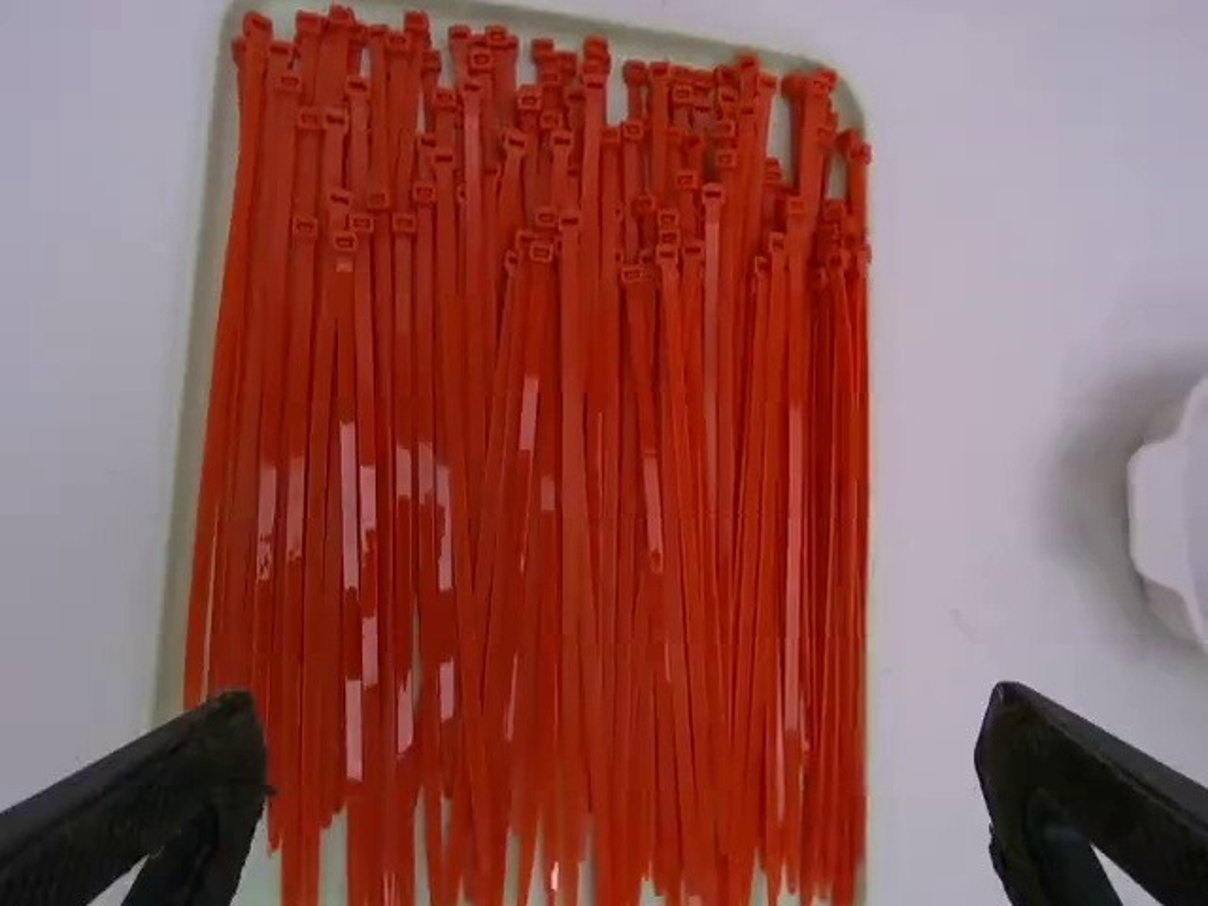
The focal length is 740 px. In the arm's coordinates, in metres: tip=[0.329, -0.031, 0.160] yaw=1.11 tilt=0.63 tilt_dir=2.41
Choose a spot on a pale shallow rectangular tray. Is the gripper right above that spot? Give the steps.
Pale shallow rectangular tray: pixel (212, 244)
Going straight down, the gripper lands at: (528, 626)
Offset right in the picture ≈ -0.116 m
Offset up in the picture ≈ 0.138 m
Picture right, in the arm's axes = (cos(yaw), sin(yaw)) = (cos(1.11), sin(1.11)) = (0.445, 0.896)
Picture up, in the arm's axes = (-sin(yaw), cos(yaw)) = (-0.896, 0.445)
Move = offset right * picture right + offset up * picture up = -0.116 * (0.445, 0.896) + 0.138 * (-0.896, 0.445) = (-0.175, -0.043) m
Target = tip + move = (0.329, -0.031) + (-0.175, -0.043) = (0.154, -0.074) m
Distance to move = sqrt((-0.175)^2 + (-0.043)^2) = 0.180 m
Lined up (within 0.02 m)? 0.180 >= 0.02, so no
